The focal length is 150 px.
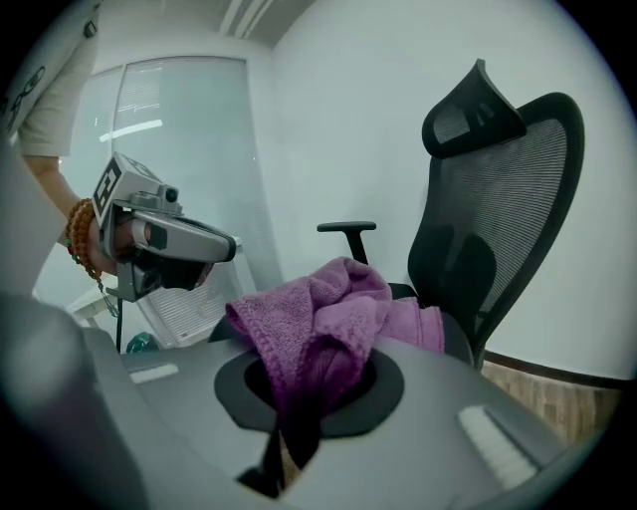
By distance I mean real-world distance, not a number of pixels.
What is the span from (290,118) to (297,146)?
0.342 metres

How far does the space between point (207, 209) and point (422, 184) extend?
1.502 m

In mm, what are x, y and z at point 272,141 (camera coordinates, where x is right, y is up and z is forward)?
(-445, 1091, 1229)

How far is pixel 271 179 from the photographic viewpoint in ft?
4.328

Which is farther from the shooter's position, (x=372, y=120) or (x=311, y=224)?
(x=311, y=224)

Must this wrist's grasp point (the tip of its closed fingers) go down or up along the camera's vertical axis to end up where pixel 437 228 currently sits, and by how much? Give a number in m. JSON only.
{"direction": "up", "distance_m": 0.126}

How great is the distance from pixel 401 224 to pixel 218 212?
1369mm

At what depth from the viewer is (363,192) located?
94.8 centimetres

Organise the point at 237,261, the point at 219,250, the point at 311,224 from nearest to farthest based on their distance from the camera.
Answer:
the point at 219,250 < the point at 237,261 < the point at 311,224

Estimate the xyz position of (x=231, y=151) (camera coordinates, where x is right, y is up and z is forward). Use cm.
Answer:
(-74.5, 87.9, 103.9)

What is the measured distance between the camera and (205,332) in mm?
1110

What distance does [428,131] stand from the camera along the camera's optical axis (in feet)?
0.971

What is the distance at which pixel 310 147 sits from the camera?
44.52 inches

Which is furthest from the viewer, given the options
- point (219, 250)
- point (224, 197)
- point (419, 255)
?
point (224, 197)

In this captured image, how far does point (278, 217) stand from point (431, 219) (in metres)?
1.315

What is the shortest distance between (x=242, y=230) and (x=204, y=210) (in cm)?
36.2

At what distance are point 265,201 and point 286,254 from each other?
577 millimetres

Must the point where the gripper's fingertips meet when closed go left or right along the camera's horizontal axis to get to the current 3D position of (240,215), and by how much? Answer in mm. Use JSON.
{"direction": "left", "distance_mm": 676}

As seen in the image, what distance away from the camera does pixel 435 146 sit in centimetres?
30.3

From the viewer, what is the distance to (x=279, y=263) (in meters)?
1.540

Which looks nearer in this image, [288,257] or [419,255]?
[419,255]

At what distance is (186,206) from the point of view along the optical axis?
3.035ft

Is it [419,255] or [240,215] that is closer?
[419,255]

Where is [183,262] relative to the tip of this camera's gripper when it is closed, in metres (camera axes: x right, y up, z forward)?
(-0.135, 0.044, 0.020)

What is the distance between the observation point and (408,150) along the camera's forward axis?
654 mm

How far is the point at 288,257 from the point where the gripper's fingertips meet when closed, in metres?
1.517

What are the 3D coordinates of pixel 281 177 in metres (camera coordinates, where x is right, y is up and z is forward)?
(-0.365, 0.755, 1.372)
